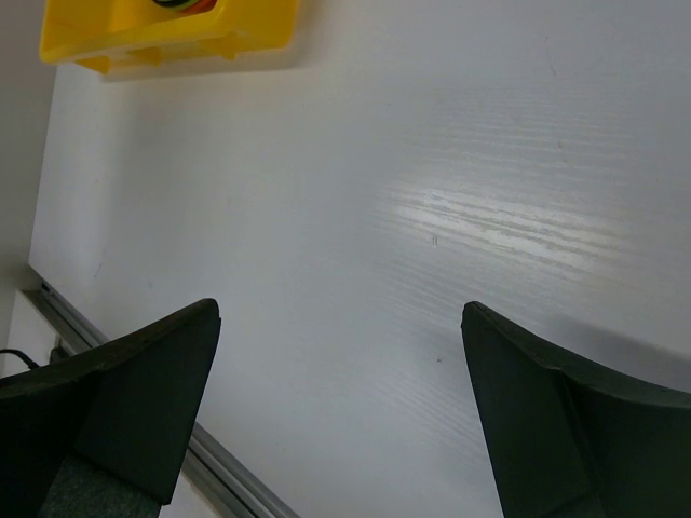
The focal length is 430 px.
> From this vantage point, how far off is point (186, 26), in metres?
approximately 0.282 m
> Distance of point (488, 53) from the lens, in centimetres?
approximately 21.1 cm
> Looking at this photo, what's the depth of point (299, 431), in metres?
approximately 0.273 m
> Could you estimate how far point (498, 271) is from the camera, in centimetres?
approximately 20.0 cm
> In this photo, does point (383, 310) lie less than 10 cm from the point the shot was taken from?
no
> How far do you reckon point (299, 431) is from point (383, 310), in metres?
approximately 0.103 m
